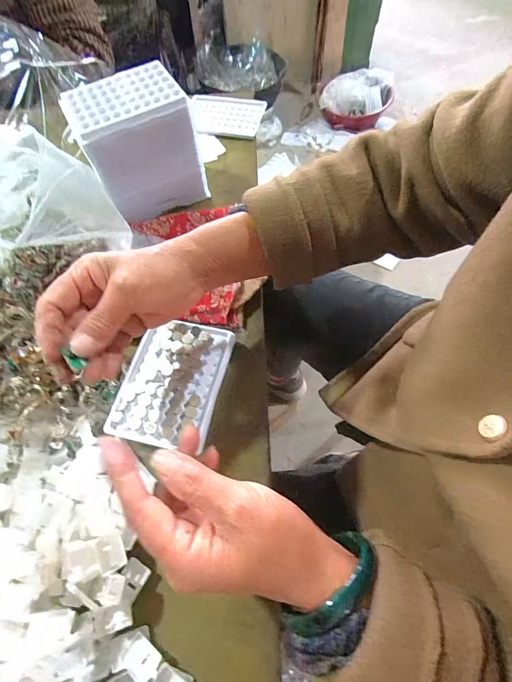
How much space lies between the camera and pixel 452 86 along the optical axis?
190.4cm

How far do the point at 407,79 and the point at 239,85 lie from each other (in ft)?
2.973

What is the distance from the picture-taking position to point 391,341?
428 millimetres

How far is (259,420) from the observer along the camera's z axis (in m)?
0.335

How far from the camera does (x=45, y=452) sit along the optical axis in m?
0.309

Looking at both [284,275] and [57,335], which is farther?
[284,275]

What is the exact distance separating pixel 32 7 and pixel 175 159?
550 mm

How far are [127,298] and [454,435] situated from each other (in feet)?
0.760

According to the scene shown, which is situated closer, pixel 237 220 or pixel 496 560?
pixel 496 560

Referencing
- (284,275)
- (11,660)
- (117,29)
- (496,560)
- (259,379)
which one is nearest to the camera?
(496,560)

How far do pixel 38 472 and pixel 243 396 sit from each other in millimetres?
194

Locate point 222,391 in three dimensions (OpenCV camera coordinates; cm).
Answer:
(-3.4, 5.2, 34.2)

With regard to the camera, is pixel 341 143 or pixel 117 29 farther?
pixel 341 143

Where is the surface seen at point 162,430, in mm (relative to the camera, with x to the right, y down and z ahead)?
(-88, 84, 314)

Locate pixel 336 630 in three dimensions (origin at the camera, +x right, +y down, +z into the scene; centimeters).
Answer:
(4.4, 15.7, 18.1)

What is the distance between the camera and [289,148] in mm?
1616

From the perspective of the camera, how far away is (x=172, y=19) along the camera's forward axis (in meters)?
1.435

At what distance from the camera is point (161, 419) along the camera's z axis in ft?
1.044

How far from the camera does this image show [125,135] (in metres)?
0.364

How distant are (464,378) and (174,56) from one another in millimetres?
1981

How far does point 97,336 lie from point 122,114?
0.859 feet

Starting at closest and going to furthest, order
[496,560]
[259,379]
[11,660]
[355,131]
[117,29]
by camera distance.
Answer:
[496,560]
[11,660]
[259,379]
[117,29]
[355,131]

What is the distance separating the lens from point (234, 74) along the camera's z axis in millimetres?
1549
